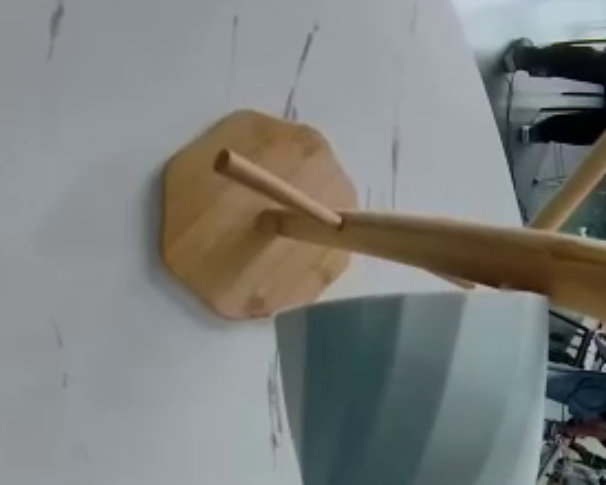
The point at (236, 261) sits 27.4 cm from the camera.
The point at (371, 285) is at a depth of 34.8 cm.
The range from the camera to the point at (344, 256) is 31.7 cm.
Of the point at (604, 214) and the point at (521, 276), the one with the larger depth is the point at (604, 214).
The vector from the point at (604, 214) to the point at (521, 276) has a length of 359.1 cm.
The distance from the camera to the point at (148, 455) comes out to 25.5 cm.
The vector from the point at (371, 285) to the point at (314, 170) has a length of 13.1 cm.
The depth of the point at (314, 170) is 29.6 cm.
